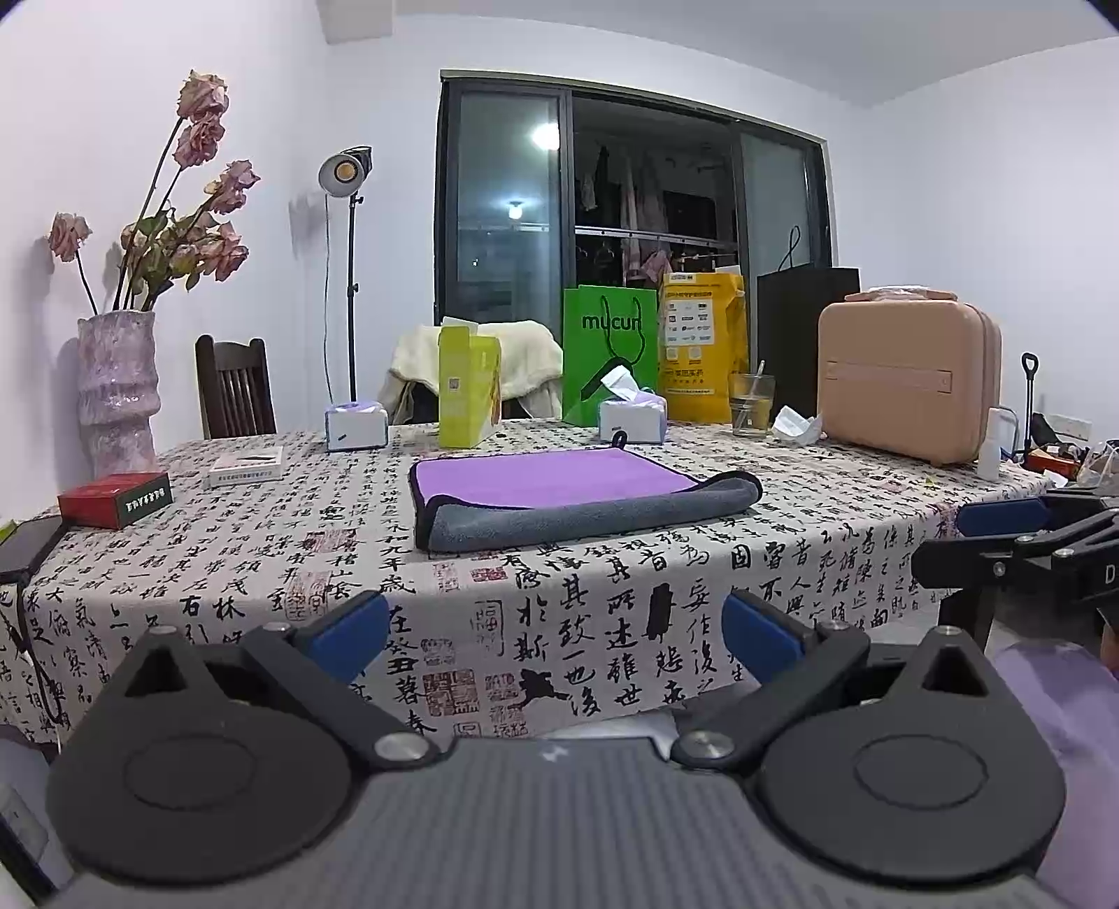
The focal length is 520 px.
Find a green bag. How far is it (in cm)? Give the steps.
Position in the image: (608, 323)
Edge pixels: (564, 355), (657, 355)
Size in pixels = 657 − 564 = 93 px
Real size ≈ 18.6 cm
Distance from the camera = focal length × real size ÷ size in pixels = 520 × 18.6 ÷ 93 = 104.0 cm
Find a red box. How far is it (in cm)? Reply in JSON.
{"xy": [110, 503], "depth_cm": 37.8}
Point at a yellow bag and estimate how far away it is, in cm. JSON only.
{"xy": [705, 345], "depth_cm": 101.3}
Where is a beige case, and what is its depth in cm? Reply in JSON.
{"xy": [910, 373], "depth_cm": 62.4}
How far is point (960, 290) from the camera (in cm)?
224.2
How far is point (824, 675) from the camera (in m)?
0.073
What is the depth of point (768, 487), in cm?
54.0
